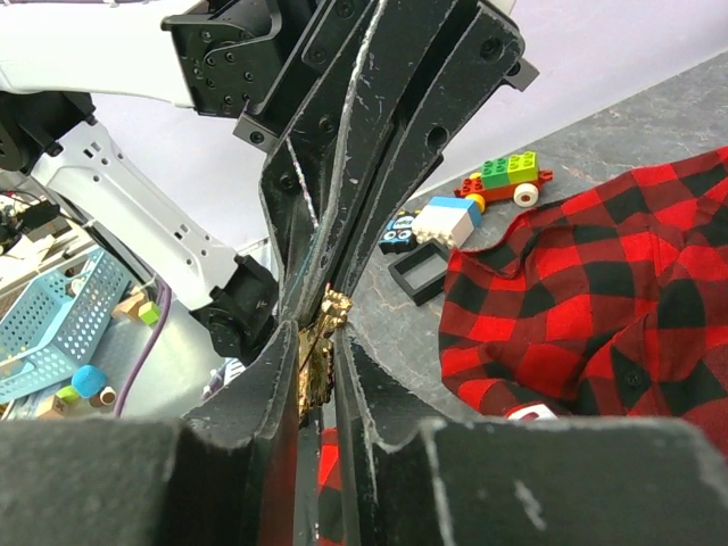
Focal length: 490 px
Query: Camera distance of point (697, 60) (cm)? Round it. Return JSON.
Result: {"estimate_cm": 71}
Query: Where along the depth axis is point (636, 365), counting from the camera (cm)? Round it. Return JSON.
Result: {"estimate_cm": 39}
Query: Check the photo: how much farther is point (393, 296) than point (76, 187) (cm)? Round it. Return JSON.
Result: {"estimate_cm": 20}
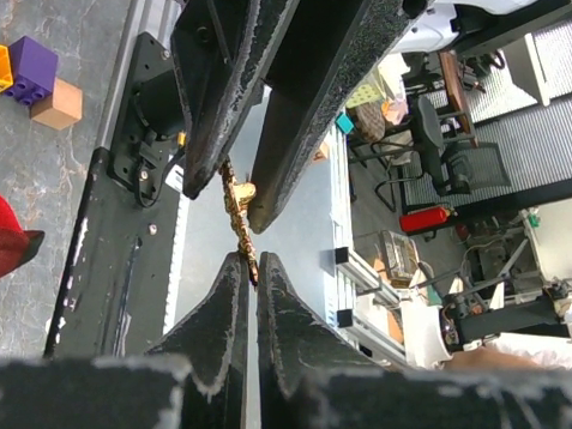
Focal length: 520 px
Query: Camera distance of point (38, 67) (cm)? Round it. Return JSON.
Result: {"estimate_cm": 40}
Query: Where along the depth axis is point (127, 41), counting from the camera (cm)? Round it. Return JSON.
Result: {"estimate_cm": 55}
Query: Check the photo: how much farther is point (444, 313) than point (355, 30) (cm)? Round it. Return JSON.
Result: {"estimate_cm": 96}
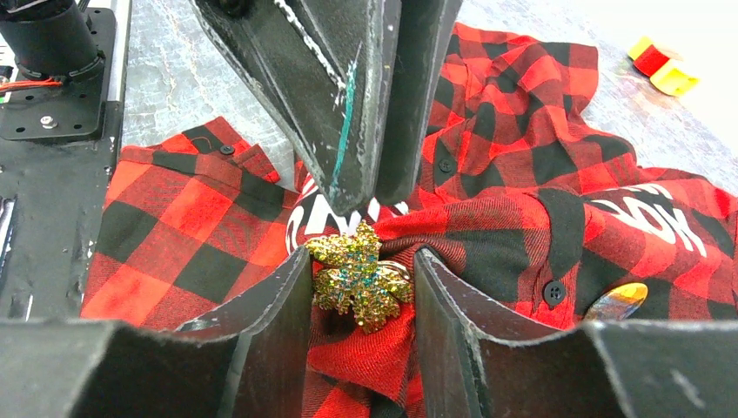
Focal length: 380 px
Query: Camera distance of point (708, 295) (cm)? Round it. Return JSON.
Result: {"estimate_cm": 24}
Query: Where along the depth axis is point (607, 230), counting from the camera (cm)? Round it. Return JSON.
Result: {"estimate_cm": 20}
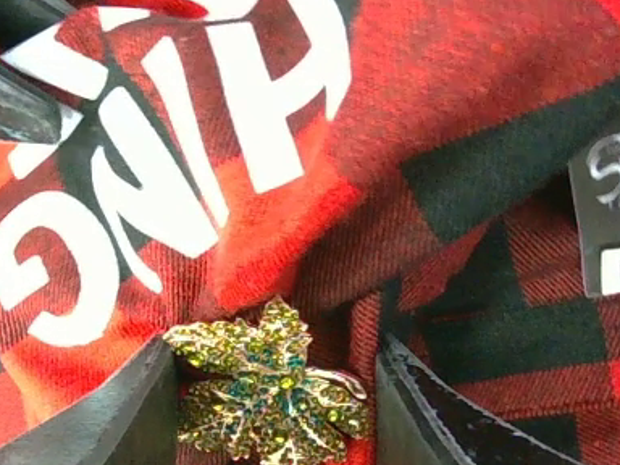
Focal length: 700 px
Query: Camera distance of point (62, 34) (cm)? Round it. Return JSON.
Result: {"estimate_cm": 14}
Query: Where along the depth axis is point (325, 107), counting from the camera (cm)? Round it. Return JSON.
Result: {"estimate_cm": 11}
